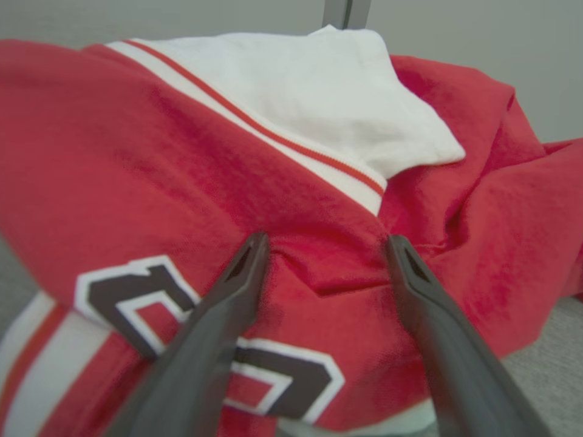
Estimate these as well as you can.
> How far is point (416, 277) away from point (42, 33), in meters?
0.347 m
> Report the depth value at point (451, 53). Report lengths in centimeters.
47.8 cm
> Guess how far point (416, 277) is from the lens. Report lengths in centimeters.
8.1 cm
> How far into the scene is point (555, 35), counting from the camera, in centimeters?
40.6 cm
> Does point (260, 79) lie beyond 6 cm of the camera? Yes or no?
yes
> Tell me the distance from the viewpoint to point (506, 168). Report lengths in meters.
0.111 m
